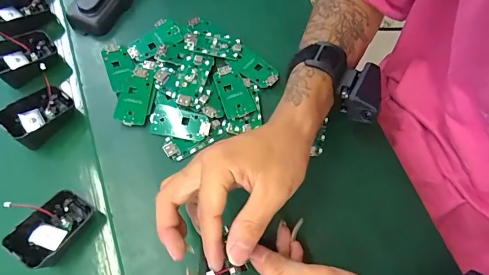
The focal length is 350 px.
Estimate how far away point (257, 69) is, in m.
0.404
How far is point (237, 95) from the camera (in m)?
0.386
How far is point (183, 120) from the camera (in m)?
0.373
